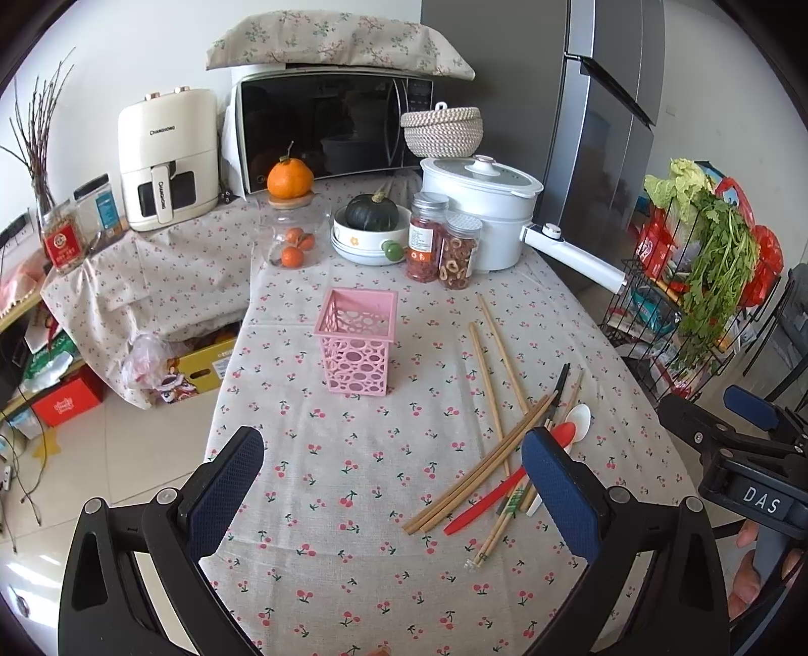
Which horizontal direction in the frame leads the microwave at column 338, row 117 to the white electric pot at column 489, row 189?
[1] right [2] left
[1]

The pink openwork holder at column 366, row 351 doesn't move. Which direction in the frame, up or down, does the dark squash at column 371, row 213 have to travel to reach it?
[1] up [2] down
[2]

The pink openwork holder at column 366, row 351 stays where it is. Does the microwave at column 338, row 117 need to move up or down in the image to get there?
[1] down [2] up
[1]

To get the white electric pot at column 489, row 189 over to the pink openwork holder at column 366, row 351, would it have to go right or left in the image?
[1] right [2] left
[2]

Is the width of the pink openwork holder at column 366, row 351 over 9 cm?
[1] Yes [2] No
[2]

